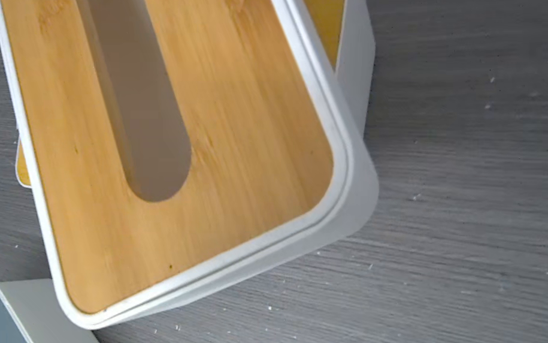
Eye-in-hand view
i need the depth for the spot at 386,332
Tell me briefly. 9.8 inches from the camera.
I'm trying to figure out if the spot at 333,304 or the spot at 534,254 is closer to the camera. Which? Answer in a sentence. That would be the spot at 534,254.
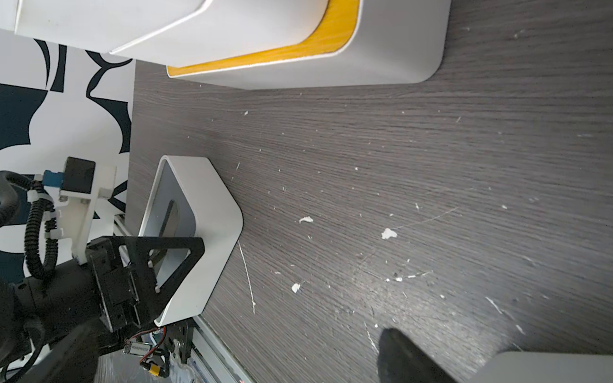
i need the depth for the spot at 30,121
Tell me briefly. 20.3 inches from the camera.
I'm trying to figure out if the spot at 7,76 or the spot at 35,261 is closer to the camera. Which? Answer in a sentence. That would be the spot at 35,261.
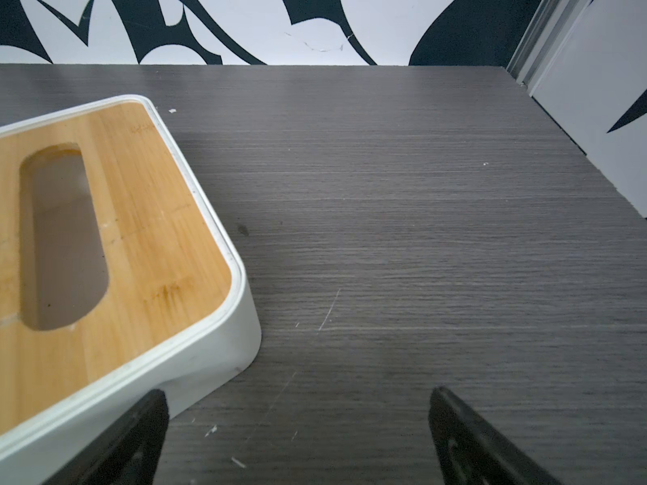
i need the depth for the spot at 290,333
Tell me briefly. 6.0 inches from the camera.
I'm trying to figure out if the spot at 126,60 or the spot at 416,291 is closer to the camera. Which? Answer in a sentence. That would be the spot at 416,291.
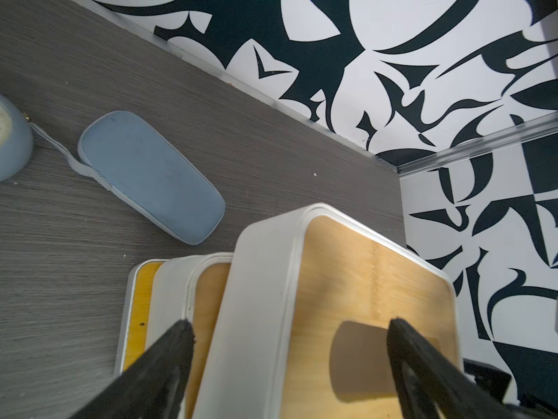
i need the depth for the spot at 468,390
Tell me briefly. 2.4 inches from the camera.
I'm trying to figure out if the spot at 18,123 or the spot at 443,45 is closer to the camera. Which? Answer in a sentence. That would be the spot at 18,123.
